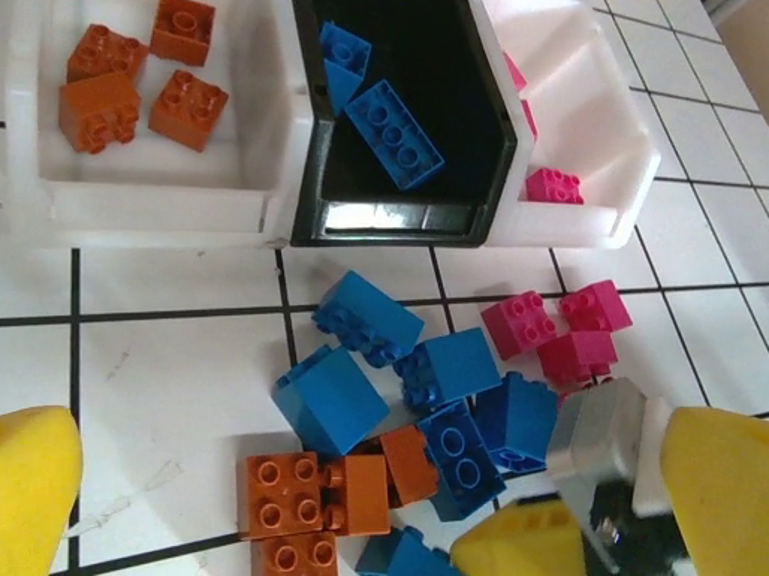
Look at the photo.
Query: For alignment with the black bin at [461, 97], would you move the gripper left or right? Use a full sentence.
Result: In the photo, the black bin at [461, 97] is found to the right of the gripper.
Query: Looking down from my wrist, is the white bin at [588, 83] off to my left? (Y/N)
Result: N
